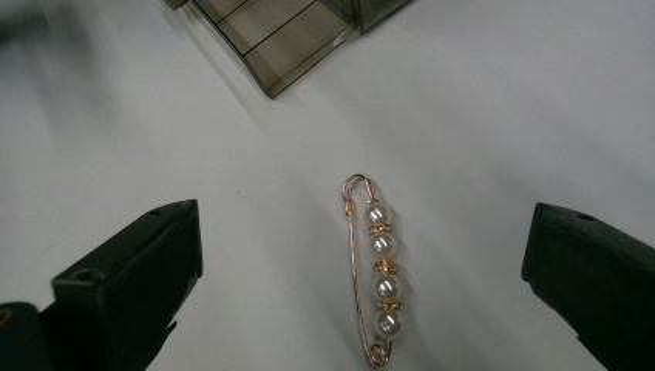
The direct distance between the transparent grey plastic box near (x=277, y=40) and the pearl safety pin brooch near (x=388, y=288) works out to 6.1 inches.
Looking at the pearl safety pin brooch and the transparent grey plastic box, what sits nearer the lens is the pearl safety pin brooch.
